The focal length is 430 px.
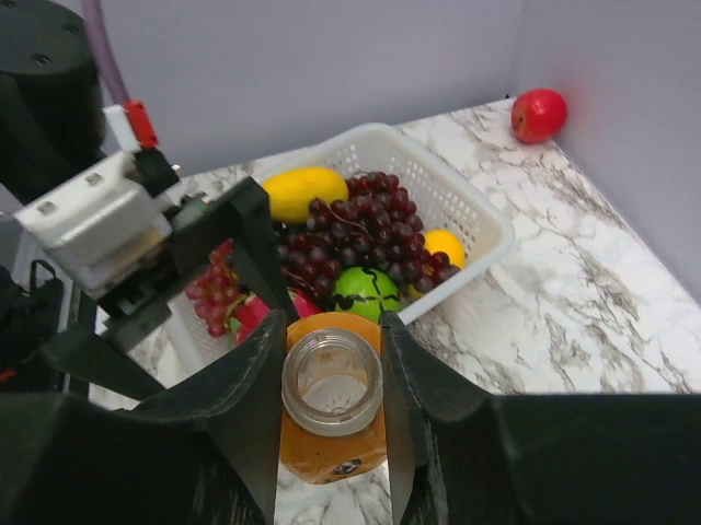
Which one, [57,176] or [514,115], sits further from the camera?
[514,115]

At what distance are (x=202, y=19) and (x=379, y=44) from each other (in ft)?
0.841

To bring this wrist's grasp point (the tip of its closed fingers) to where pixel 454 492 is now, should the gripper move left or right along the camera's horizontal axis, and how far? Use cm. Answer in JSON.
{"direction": "right", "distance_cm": 1.9}

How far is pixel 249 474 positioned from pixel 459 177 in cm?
45.5

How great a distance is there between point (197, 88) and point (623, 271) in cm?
63.3

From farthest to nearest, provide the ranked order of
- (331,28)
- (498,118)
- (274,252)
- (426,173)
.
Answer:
(498,118)
(331,28)
(426,173)
(274,252)

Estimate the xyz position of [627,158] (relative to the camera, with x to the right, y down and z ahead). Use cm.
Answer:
(35.3, -13.8, 54.8)

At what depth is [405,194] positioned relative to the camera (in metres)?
0.528

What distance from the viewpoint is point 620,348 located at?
0.469 m

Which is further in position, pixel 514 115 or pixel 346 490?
pixel 514 115

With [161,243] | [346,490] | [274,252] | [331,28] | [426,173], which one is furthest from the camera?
[331,28]

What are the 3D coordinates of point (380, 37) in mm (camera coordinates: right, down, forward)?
(41, -342, 643)

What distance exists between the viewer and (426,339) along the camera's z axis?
0.496 metres

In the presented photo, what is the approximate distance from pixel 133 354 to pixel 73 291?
5.75 inches

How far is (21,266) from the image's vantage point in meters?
0.607

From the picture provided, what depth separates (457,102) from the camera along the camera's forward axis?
2.539 ft

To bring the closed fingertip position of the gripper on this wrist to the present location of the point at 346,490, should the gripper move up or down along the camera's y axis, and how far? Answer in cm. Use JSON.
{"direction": "down", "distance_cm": 19.8}

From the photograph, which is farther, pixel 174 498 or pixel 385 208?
pixel 385 208

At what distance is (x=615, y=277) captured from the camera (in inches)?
20.57

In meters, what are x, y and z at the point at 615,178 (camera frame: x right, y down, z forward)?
(0.356, -0.117, 0.579)

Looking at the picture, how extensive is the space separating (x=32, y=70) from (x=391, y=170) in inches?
17.28

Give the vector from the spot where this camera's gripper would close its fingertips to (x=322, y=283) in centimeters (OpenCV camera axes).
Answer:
(-2.6, 0.0, 29.9)

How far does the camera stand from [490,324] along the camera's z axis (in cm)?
50.0

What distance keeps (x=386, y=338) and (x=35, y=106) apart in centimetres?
19.1

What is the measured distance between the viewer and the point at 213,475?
2.65 inches

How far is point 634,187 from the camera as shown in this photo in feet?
1.802

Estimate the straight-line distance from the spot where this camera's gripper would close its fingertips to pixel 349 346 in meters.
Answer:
0.012
